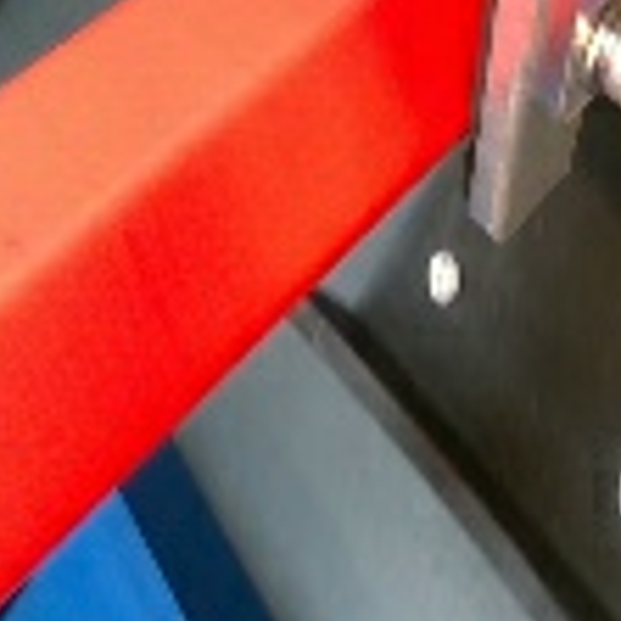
> Estimate the distance from the camera to the surface at x=545, y=114. Roughly is fine. Don't use digits.
Twelve centimetres.
> In this picture, how far from the camera is the surface at x=120, y=388? Roughly is fine. Don't use digits.
Eleven centimetres.
> From where this photo was taken, how far away is the surface at x=81, y=450? Roughly is fine. Don't use digits.
Eleven centimetres.
> How far off is the surface at x=120, y=388 from the surface at x=226, y=97? Roughly is fine. Don't use digits.
Three centimetres.
> Depth estimate for the surface at x=131, y=388, please. Roughly is fine. Don't use digits.
Eleven centimetres.
